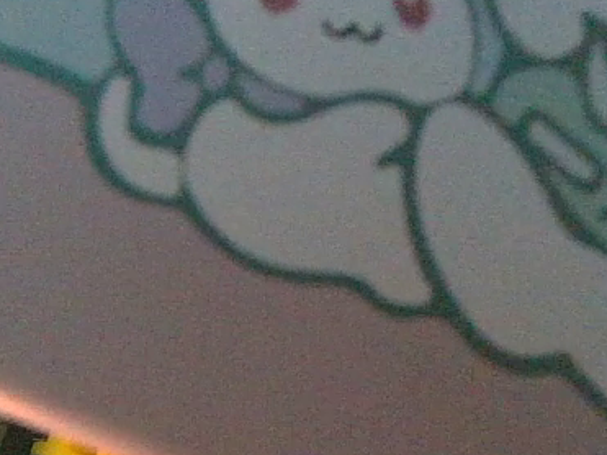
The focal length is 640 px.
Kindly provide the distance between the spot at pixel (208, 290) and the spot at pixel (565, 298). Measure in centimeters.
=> About 2.7 cm.
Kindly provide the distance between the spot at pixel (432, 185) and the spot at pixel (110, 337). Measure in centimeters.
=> About 2.7 cm.
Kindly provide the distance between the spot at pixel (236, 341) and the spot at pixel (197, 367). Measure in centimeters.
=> About 0.4 cm.
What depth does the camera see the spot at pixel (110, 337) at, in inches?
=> About 1.8 in.
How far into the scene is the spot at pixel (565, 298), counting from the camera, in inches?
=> About 1.9 in.
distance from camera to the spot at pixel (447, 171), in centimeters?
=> About 4.9 cm.
